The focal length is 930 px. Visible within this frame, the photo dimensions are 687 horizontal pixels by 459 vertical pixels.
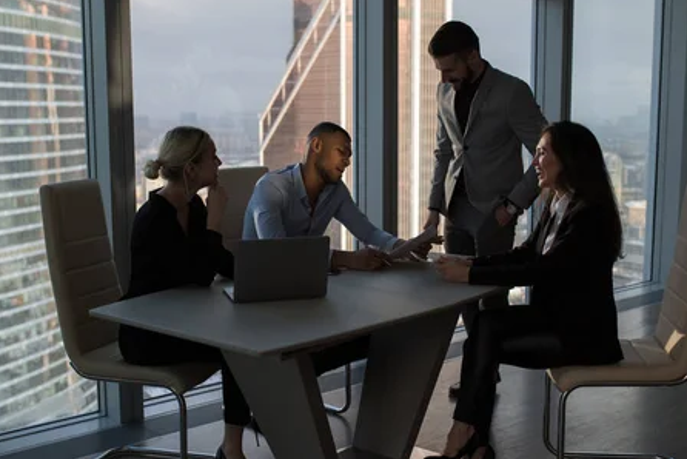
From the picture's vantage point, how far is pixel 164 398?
4266 mm

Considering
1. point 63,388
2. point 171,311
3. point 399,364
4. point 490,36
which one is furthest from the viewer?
point 490,36

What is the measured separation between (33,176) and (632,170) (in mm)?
4707

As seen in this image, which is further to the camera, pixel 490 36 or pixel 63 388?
pixel 490 36

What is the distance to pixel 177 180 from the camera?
10.5 feet

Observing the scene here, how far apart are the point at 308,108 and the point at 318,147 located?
4.34 feet

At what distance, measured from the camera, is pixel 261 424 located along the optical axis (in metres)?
3.08

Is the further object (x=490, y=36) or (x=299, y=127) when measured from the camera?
(x=490, y=36)

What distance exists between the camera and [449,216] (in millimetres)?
4339

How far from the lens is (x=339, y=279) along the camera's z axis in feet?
10.7

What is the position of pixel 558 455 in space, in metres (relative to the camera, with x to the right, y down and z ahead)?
(0.75, 0.79, 3.22)

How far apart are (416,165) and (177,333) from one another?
9.54 feet

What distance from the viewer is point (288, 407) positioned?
293 cm

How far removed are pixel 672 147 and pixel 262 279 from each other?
16.7ft

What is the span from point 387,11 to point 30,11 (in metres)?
1.85

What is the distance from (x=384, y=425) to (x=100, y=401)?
54.4 inches

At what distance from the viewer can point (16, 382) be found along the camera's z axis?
3.74 meters

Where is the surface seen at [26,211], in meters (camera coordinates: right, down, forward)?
(-1.28, -0.07, 3.76)

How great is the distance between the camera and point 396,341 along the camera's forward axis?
3.30 m

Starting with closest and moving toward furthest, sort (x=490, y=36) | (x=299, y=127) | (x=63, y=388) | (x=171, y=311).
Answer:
(x=171, y=311)
(x=63, y=388)
(x=299, y=127)
(x=490, y=36)

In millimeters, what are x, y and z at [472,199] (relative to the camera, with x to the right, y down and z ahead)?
(588, -137, 4224)

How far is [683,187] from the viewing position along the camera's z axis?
6997 mm

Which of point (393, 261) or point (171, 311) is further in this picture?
point (393, 261)
